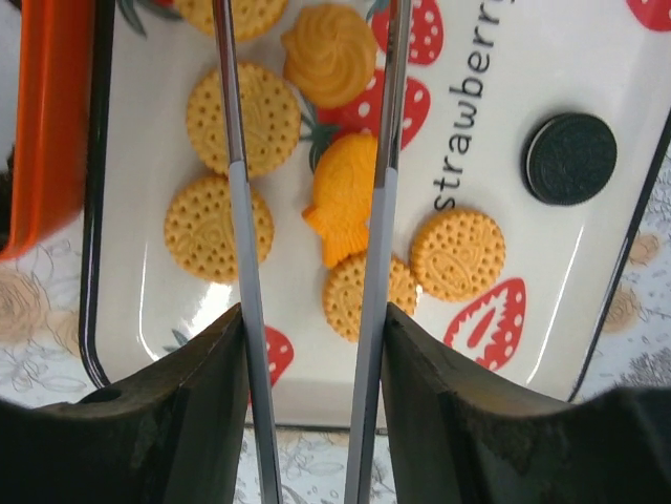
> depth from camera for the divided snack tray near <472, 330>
Not found
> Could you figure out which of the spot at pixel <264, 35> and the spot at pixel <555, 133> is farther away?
The spot at pixel <555, 133>
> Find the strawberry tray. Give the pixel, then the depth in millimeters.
<94, 316>, 198 millimetres
